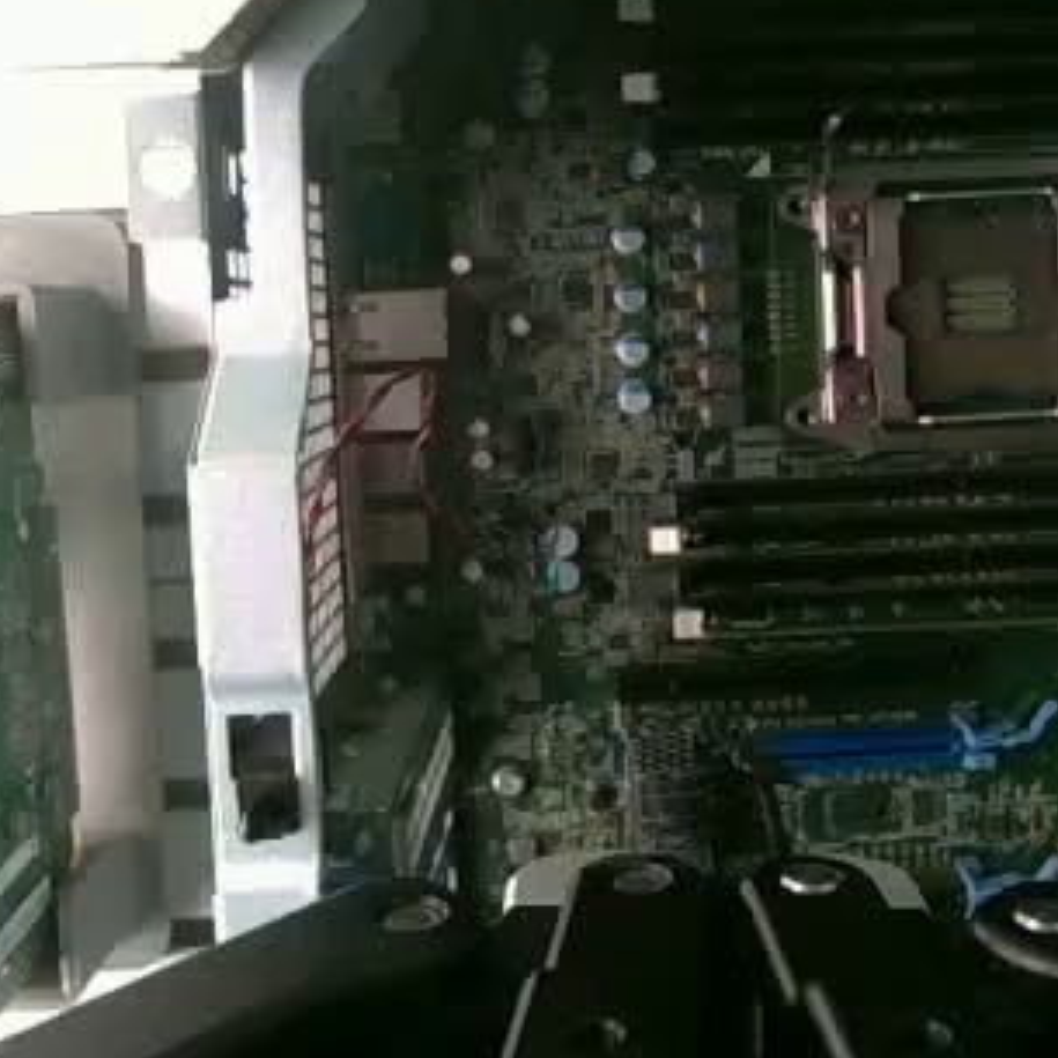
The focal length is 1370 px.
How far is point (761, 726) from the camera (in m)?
0.36
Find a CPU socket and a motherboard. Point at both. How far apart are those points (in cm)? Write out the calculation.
CPU socket: at (976, 286), depth ≈ 36.0 cm
Motherboard: at (931, 442), depth ≈ 36.0 cm
Offset across the image ≈ 4.3 cm
Depth offset = 36.0 - 36.0 = 0.0 cm
Straight-line distance = √(offset across the image² + depth offset²) = √(4.3² + 0.0²) = 4.3 cm
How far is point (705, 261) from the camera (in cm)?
35.5
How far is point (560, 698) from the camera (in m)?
0.36
